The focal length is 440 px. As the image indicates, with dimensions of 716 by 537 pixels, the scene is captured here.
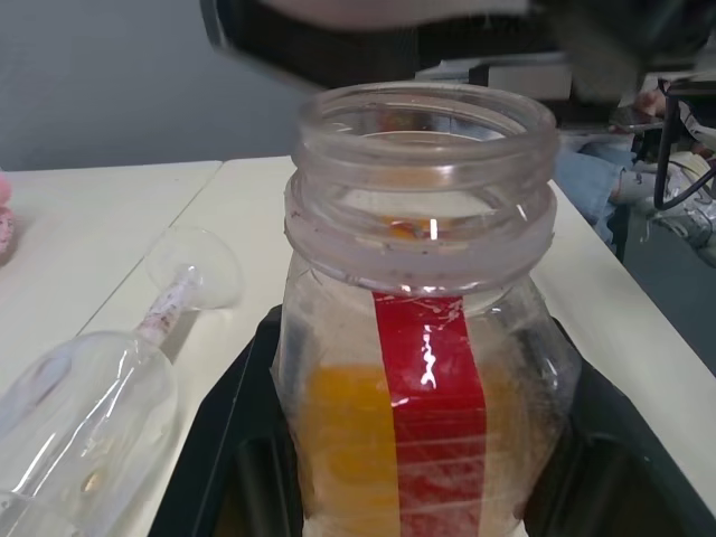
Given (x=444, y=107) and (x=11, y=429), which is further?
(x=11, y=429)

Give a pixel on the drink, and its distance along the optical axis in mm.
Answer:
[337, 436], 60 mm

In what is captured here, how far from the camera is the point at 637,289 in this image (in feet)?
1.058

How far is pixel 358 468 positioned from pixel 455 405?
1.6 centimetres

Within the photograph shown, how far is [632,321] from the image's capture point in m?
0.295

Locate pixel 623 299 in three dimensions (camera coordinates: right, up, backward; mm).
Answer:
(188, -20, -316)

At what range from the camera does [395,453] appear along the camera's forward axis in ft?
0.196

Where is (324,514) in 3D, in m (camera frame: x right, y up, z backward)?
(-0.005, -0.037, -0.066)

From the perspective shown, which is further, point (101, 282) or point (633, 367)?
point (101, 282)

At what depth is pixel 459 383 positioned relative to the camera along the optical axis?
2.30 inches

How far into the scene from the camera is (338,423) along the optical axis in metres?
0.060

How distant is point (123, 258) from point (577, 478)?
43.8 centimetres

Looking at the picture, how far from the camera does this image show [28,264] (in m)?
0.424

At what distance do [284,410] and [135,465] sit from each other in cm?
20.3

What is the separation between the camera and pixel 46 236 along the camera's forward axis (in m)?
0.468

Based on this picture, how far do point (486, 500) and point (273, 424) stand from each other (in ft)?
0.107

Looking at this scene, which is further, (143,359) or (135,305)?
(135,305)

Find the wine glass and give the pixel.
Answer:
(84, 414)

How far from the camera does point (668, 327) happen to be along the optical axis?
28.8cm
